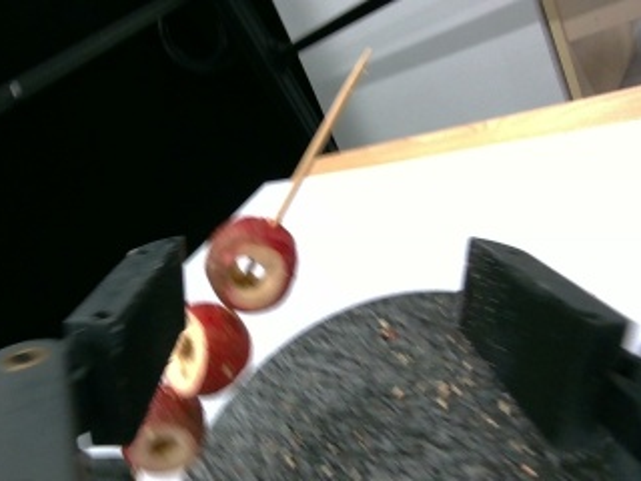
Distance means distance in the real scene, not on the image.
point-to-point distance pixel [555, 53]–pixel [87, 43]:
1.363 m.
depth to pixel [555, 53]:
1.340 m.
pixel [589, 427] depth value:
0.076 m.
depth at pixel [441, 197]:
0.376 m.
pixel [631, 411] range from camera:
0.067 m.
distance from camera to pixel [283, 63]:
1.474 m.
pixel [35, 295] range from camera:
1.133 m.
